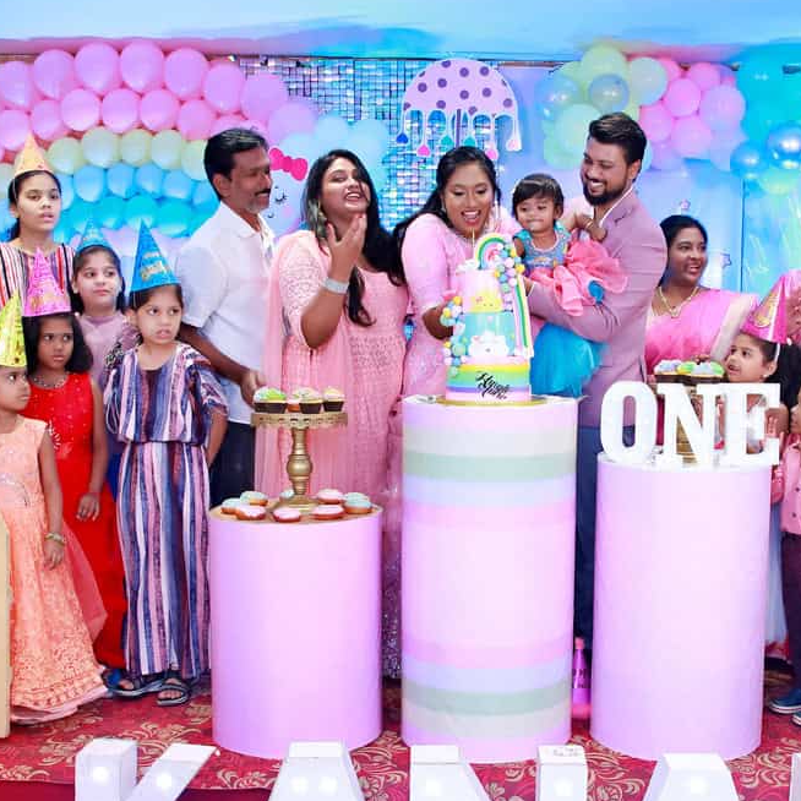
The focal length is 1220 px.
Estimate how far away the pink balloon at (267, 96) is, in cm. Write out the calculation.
Endpoints: (264, 72), (264, 121)
Actual span ~ 23.8 cm
Apparent span = 121 - 72 = 49 px
Depth = focal length * actual span / apparent span = 1220 * 23.8 / 49 = 592.6 cm
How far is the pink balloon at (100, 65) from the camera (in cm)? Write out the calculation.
Endpoints: (98, 42), (98, 94)
Actual span ~ 25.2 cm
Apparent span = 94 - 42 = 52 px
Depth = focal length * actual span / apparent span = 1220 * 25.2 / 52 = 591.2 cm
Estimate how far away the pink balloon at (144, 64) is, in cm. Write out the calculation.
Endpoints: (141, 41), (141, 94)
Actual span ~ 25.6 cm
Apparent span = 94 - 41 = 53 px
Depth = focal length * actual span / apparent span = 1220 * 25.6 / 53 = 589.3 cm
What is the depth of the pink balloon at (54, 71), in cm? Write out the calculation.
Endpoints: (54, 49), (54, 99)
Actual span ~ 23.9 cm
Apparent span = 99 - 49 = 50 px
Depth = focal length * actual span / apparent span = 1220 * 23.9 / 50 = 583.2 cm
